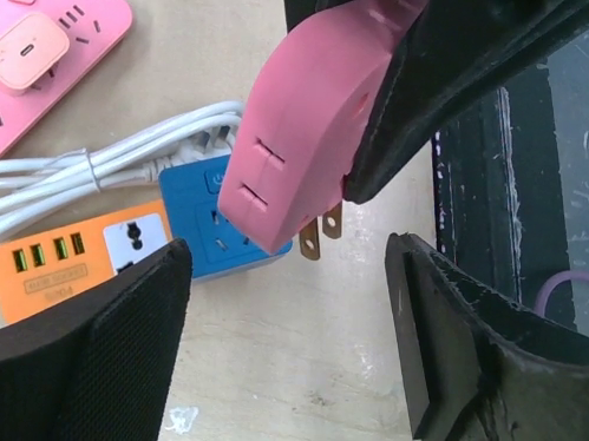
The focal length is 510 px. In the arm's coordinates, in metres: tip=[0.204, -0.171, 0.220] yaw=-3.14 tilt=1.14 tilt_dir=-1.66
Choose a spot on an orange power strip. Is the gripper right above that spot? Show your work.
Orange power strip: pixel (50, 264)
Going straight down, the gripper lands at: (297, 245)
Offset right in the image ≈ -0.116 m
Offset up in the image ≈ 0.006 m (as if seen from straight overhead; perspective puts the point's pixel below the landing spot)
Image right, in the arm's axes = (cos(yaw), sin(yaw)) = (cos(-3.14), sin(-3.14)) = (-1.000, -0.002)
Image up, in the arm's axes = (-sin(yaw), cos(yaw)) = (0.002, -1.000)
Move = offset right × image right + offset up × image up = -0.116 × (-1.000, -0.002) + 0.006 × (0.002, -1.000) = (0.116, -0.006) m
Goal = tip + move = (0.204, -0.171) + (0.116, -0.006) = (0.320, -0.177) m
Distance to move = √(0.116² + (-0.006)²) = 0.116 m
Lined up (within 0.02 m)? 0.116 ≥ 0.02, so no
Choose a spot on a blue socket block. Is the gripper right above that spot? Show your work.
Blue socket block: pixel (223, 251)
Going straight down, the gripper lands at: (297, 245)
Offset right in the image ≈ -0.019 m
Offset up in the image ≈ 0.011 m
Image right, in the arm's axes = (cos(yaw), sin(yaw)) = (cos(-3.14), sin(-3.14)) = (-1.000, -0.002)
Image up, in the arm's axes = (-sin(yaw), cos(yaw)) = (0.002, -1.000)
Move = offset right × image right + offset up × image up = -0.019 × (-1.000, -0.002) + 0.011 × (0.002, -1.000) = (0.019, -0.011) m
Goal = tip + move = (0.204, -0.171) + (0.019, -0.011) = (0.223, -0.182) m
Distance to move = √(0.019² + (-0.011)²) = 0.022 m
Lined up (within 0.02 m)? 0.022 ≥ 0.02, so no
